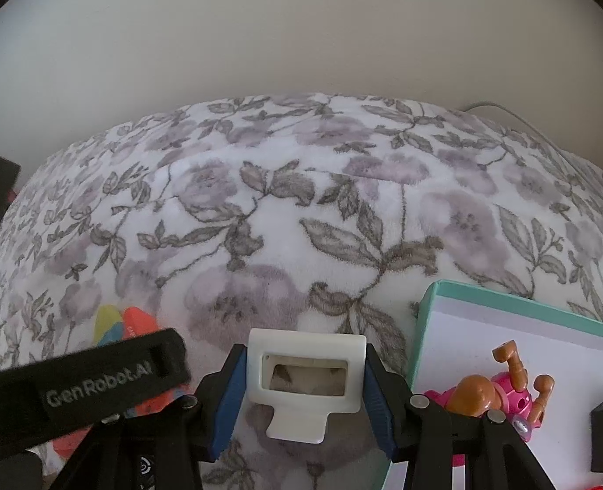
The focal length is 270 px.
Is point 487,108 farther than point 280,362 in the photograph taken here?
Yes

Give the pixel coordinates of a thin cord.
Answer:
[517,117]

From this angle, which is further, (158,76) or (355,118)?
(158,76)

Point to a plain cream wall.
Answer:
(295,36)

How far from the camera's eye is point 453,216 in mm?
174

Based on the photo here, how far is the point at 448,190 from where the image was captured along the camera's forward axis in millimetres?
189

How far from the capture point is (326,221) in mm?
184

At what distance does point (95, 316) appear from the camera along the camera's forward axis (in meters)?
0.163

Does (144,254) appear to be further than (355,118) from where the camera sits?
No

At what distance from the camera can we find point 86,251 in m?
0.201

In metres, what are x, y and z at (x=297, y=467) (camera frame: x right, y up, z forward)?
(-0.002, -0.108, 0.099)

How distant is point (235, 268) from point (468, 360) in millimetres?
151

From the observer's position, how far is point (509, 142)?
0.762 feet

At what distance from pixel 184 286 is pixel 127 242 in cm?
8.6

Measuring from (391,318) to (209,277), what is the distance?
116 millimetres

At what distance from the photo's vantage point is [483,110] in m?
0.279

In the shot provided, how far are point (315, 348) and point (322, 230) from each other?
9.1cm

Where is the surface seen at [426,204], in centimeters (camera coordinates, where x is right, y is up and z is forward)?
(9.1, 3.2, 18.2)

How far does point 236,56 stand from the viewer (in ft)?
1.032
